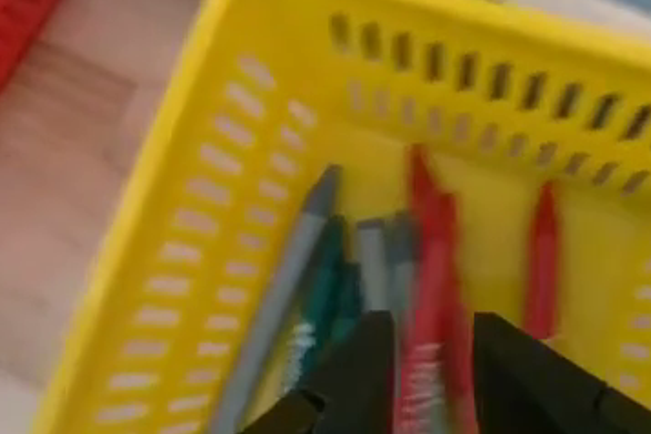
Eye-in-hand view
Question: Which of the two gets the smaller horizontal pixel coordinate, the red crayon at (542, 232) or the grey crayon at (283, 285)?
Answer: the grey crayon

Question: A horizontal scan of the image sees the red crayon at (542, 232) before the grey crayon at (283, 285). At which edge, right or left, does the scan finish?
Answer: left

